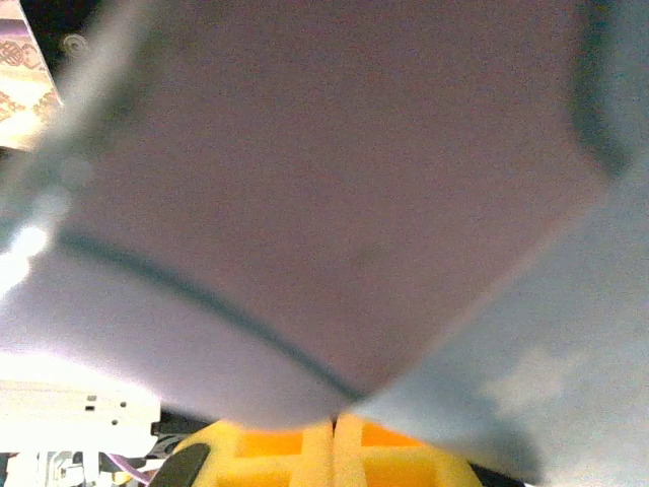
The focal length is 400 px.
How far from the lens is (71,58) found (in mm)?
145

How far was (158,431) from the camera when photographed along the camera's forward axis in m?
0.397

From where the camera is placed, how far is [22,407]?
0.354m

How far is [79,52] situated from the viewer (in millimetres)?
145

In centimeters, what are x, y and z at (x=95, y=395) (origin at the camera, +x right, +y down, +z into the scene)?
(-23.1, 15.1, 39.0)

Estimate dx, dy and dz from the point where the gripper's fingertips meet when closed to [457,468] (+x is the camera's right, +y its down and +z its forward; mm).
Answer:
(18, -3, -37)

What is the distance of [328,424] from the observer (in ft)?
0.224

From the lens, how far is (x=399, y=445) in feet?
0.215

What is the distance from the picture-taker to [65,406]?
370 mm

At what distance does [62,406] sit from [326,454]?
415 mm

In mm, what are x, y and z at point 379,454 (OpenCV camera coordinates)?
(8, 32, 60)

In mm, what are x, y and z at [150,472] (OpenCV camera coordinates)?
(-184, 239, 408)

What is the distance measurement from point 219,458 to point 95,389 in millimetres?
412

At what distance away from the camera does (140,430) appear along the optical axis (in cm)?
38.9

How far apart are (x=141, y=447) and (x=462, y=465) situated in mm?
428

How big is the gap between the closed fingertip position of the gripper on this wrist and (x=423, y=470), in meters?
0.036

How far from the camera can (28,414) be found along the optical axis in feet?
1.158

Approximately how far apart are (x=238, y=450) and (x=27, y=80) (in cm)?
68.8

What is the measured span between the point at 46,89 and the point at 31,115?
42mm
